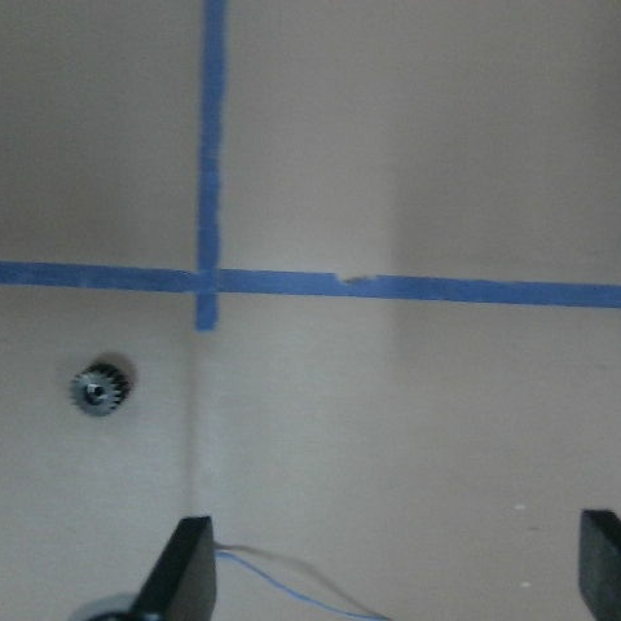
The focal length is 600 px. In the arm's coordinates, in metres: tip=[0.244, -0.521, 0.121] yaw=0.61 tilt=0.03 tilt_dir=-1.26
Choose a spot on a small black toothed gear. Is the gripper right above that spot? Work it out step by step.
Small black toothed gear: at (100, 388)
Where the gripper would land: (375, 395)
Gap right in the image ~ -0.129 m
Gap up in the image ~ 0.007 m
Image right, in the arm's axes = (cos(yaw), sin(yaw)) = (cos(0.61), sin(0.61)) = (0.820, 0.573)
Image up, in the arm's axes = (-sin(yaw), cos(yaw)) = (-0.573, 0.820)
Move = gap right * image right + gap up * image up = -0.129 * (0.820, 0.573) + 0.007 * (-0.573, 0.820) = (-0.110, -0.068) m
Target = tip + move = (0.244, -0.521) + (-0.110, -0.068) = (0.134, -0.589) m
Length of the move = sqrt((-0.110)**2 + (-0.068)**2) = 0.129 m
Lined up (within 0.02 m)? 0.129 >= 0.02, so no
